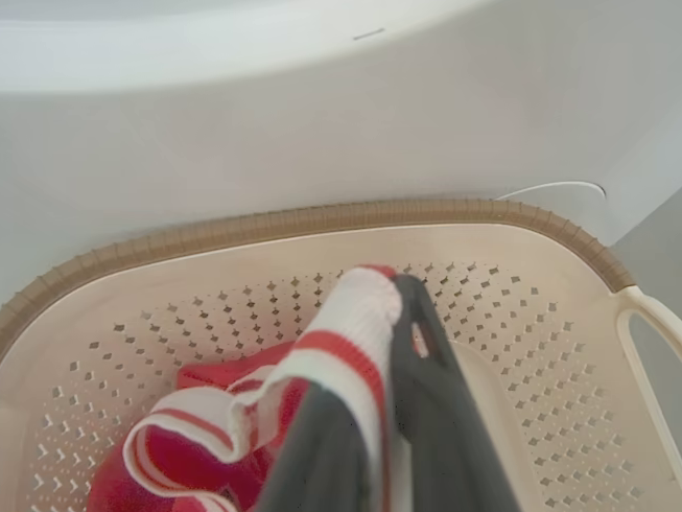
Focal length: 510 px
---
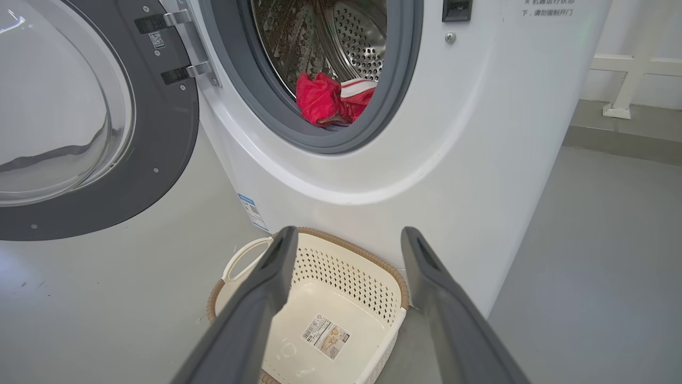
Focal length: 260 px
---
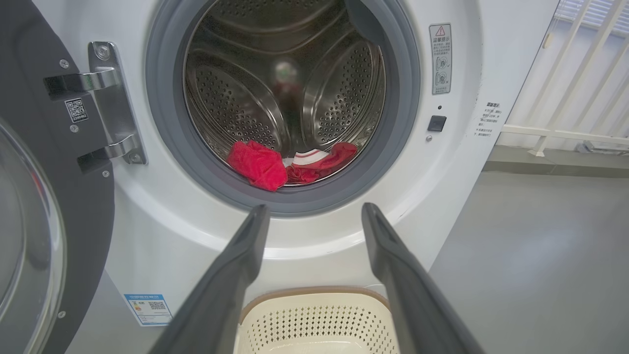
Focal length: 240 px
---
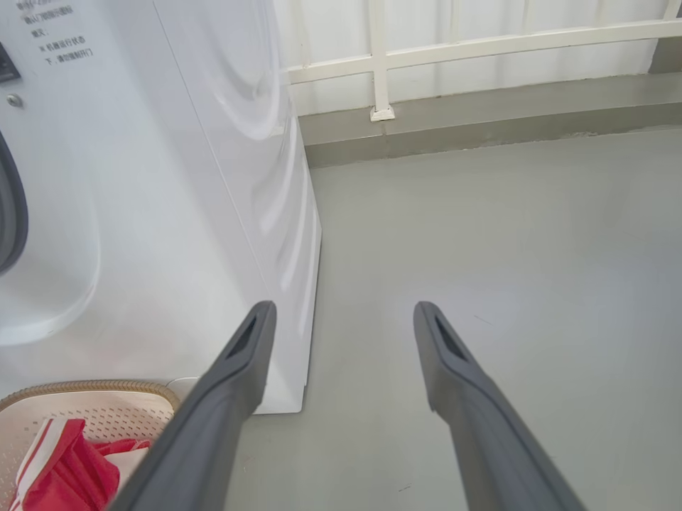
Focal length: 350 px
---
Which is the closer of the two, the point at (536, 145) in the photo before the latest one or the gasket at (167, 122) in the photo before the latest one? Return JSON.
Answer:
{"value": "gasket at (167, 122) in the photo before the latest one"}
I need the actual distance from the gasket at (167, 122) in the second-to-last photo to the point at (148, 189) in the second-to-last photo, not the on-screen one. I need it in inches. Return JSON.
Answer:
{"value_in": 4.0}
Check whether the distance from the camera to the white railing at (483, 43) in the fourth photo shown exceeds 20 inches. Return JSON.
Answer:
{"value": true}
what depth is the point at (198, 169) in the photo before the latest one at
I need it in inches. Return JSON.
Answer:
{"value_in": 12.3}
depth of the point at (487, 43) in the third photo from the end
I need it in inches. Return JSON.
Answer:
{"value_in": 7.4}
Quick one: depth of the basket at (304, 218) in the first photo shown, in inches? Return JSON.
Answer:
{"value_in": 10.3}
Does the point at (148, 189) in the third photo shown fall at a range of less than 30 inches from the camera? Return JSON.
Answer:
{"value": true}
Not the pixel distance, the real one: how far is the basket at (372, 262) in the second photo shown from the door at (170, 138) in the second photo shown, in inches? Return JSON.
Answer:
{"value_in": 15.5}
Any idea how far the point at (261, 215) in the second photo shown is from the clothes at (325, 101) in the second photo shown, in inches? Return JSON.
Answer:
{"value_in": 13.0}
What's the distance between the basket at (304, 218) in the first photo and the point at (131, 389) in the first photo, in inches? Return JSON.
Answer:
{"value_in": 4.8}
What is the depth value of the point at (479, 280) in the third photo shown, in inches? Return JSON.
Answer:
{"value_in": 27.6}
